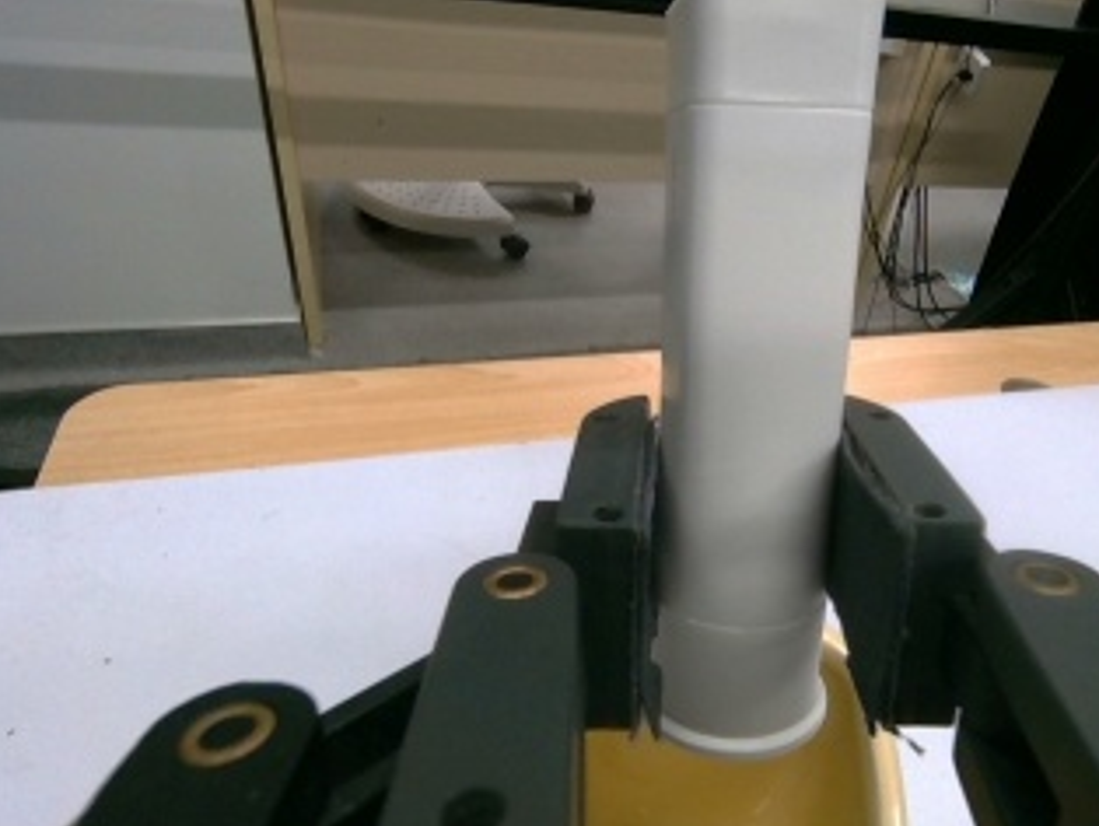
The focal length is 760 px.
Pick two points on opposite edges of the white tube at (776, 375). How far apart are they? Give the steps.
Real span ≈ 2.1 cm
Edges: (662, 373), (840, 377)
Span in the image = sqrt((840 - 662)^2 + (377 - 373)^2) = 178 px
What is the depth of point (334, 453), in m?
0.364
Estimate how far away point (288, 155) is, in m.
1.182
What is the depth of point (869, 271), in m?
1.761
